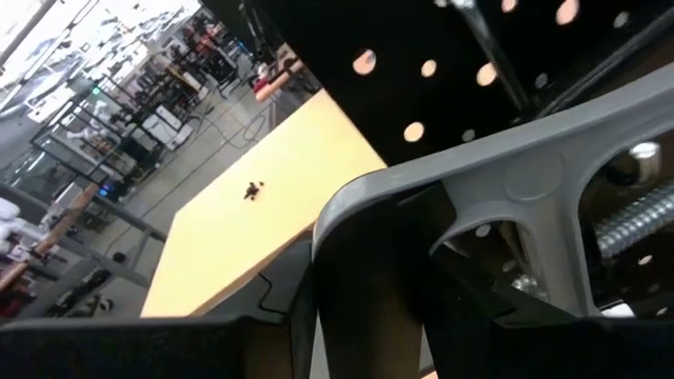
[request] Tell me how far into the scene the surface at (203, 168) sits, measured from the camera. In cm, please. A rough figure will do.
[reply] The depth is 367 centimeters.
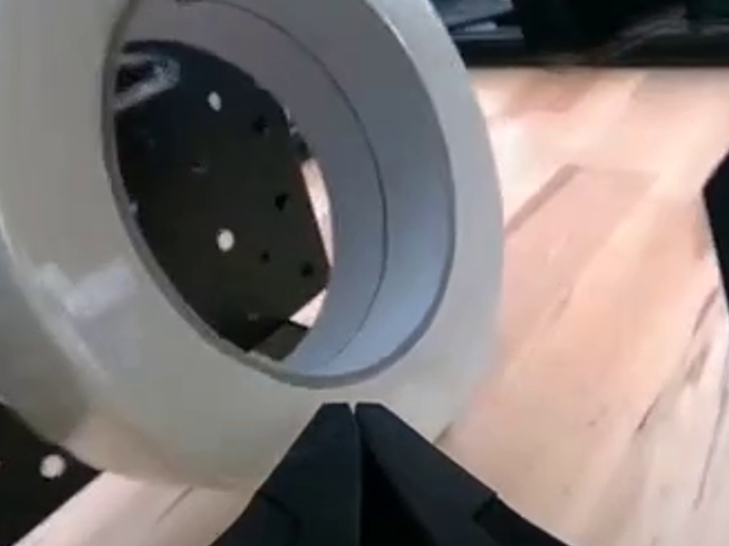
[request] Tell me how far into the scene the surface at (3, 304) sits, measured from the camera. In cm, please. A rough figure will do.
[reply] The depth is 9 centimeters.
